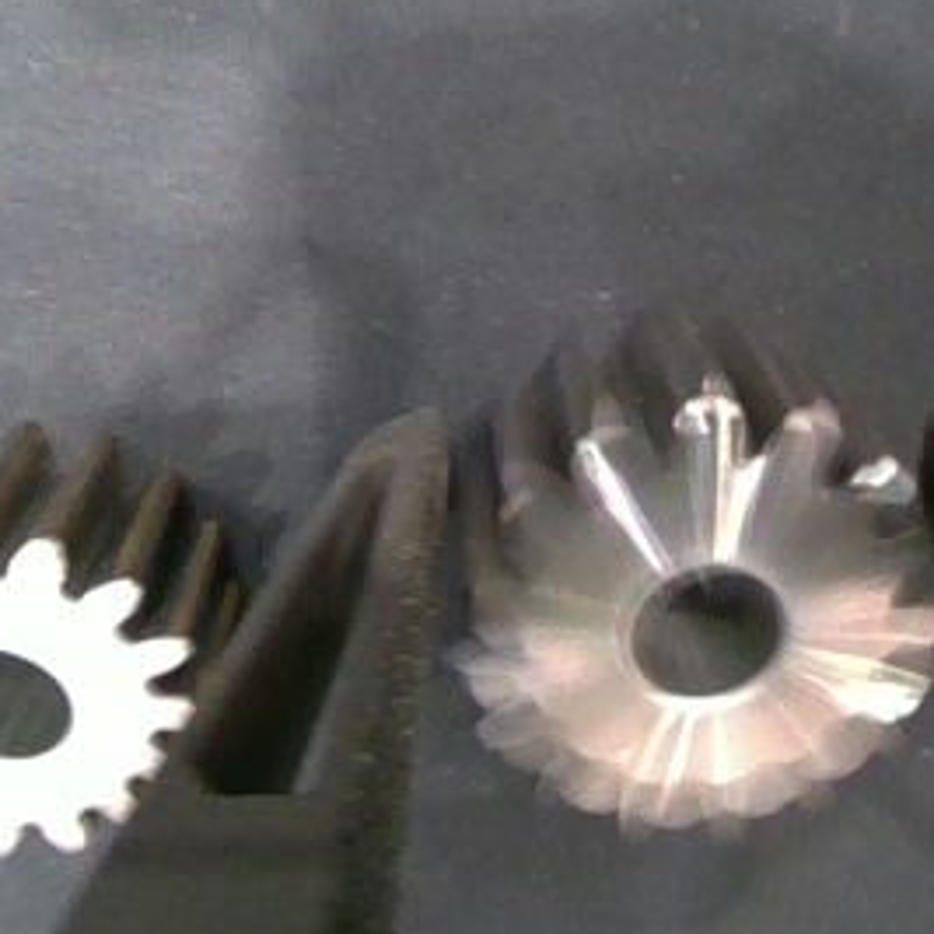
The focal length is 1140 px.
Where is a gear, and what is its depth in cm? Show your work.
Location: (704, 543)
Edges: (503, 550), (933, 673)
Size in pixels = √((933 - 503)² + (673 - 550)²) = 447 px
True size ≈ 4.5 cm
Depth = focal length × true size / size in pixels = 1140 × 4.5 / 447 = 11.5 cm
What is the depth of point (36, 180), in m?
0.12
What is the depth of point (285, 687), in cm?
8.9
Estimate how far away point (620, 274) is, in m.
0.13
